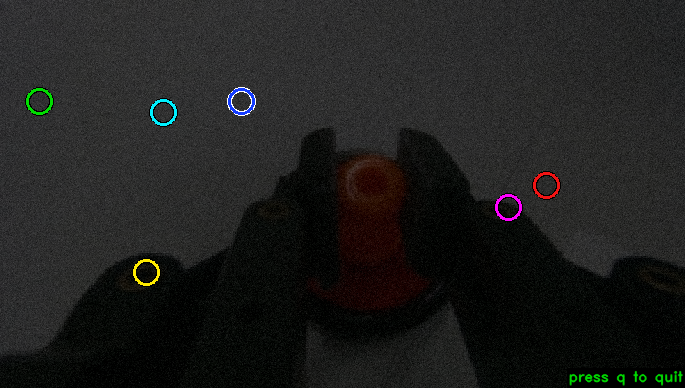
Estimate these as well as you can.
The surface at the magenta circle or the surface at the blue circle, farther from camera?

the surface at the blue circle

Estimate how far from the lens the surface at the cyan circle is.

15.8 cm

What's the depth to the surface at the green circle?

15.8 cm

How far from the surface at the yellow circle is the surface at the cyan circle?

12.0 cm

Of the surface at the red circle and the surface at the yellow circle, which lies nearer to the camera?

the surface at the yellow circle

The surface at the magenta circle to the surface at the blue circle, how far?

13.0 cm

